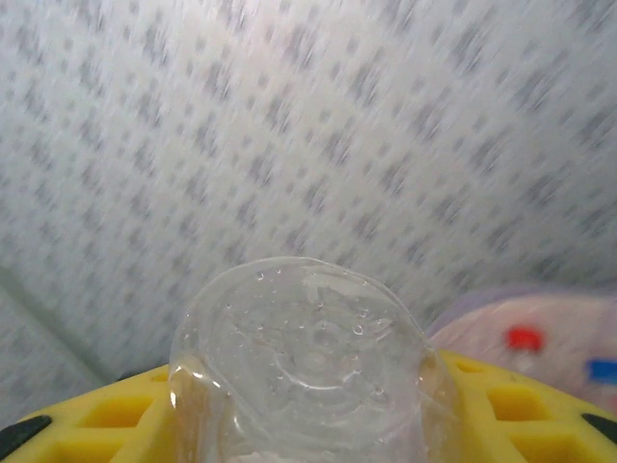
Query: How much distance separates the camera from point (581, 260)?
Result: About 52.0 centimeters from the camera.
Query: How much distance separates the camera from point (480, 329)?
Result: About 36.0 centimeters from the camera.
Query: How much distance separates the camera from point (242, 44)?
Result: About 45.1 centimeters from the camera.
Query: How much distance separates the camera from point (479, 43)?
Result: About 40.0 centimeters from the camera.
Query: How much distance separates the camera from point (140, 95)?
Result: About 51.4 centimeters from the camera.
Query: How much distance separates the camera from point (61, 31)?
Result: About 48.8 centimeters from the camera.
